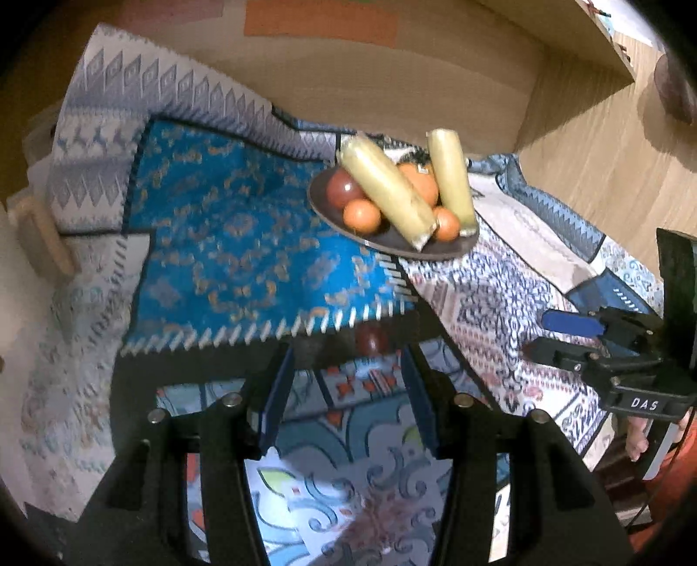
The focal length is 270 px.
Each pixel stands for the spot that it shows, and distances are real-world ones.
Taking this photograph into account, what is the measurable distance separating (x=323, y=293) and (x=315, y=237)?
0.225 ft

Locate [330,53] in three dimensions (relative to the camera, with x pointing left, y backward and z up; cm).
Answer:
(2.3, -26.1, 30.3)

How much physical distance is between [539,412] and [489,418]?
0.064 ft

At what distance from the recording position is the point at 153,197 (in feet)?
0.654

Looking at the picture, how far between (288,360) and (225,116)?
9.01 inches

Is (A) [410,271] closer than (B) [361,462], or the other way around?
(B) [361,462]

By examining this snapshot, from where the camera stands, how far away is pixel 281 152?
0.302m

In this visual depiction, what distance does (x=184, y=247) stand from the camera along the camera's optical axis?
0.681 ft

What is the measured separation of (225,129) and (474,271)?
0.281 metres

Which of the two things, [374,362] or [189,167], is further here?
[189,167]

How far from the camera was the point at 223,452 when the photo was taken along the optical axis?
5.3cm

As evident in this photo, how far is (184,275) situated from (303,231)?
0.119 metres

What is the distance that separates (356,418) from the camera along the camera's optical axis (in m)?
0.129

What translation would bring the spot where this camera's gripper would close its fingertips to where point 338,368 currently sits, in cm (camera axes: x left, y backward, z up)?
(0.5, -2.4, -1.8)

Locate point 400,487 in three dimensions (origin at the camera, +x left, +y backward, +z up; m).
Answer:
(-0.026, -0.103, -0.105)

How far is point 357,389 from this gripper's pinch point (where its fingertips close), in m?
0.031

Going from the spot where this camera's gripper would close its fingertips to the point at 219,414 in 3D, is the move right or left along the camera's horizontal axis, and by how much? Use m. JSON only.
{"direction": "left", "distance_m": 0.039}

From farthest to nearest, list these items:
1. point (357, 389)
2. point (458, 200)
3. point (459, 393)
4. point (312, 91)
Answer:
1. point (312, 91)
2. point (458, 200)
3. point (357, 389)
4. point (459, 393)

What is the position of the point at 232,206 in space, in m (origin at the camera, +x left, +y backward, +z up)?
(0.123, -0.259, 0.079)

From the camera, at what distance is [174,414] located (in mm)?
108

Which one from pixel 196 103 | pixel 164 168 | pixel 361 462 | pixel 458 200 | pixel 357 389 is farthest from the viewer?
pixel 458 200

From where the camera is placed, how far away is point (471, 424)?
0.200 feet

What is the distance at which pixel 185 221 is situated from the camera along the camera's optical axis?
22.6cm

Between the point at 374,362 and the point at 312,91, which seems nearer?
the point at 374,362

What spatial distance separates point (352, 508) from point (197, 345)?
13.0 centimetres

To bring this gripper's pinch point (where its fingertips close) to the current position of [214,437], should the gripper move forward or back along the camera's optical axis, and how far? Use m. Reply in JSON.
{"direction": "back", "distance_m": 0.073}

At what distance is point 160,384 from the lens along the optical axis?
11.8 centimetres
